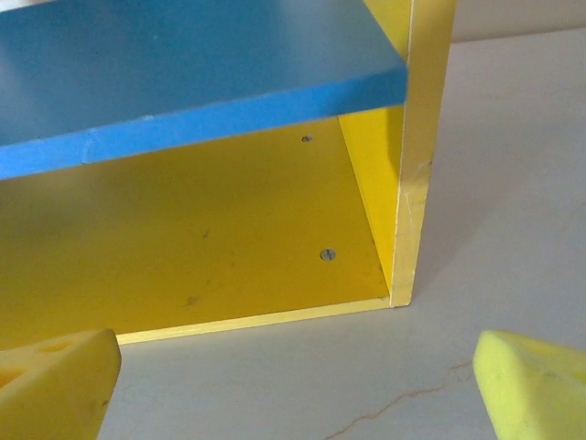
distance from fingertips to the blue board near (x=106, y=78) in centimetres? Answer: About 12 cm.
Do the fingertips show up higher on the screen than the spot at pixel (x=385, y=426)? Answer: Yes.
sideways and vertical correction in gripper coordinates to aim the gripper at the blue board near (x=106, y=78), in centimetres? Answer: Left 7 cm, then up 6 cm.
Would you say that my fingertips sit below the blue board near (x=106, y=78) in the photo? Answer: Yes.
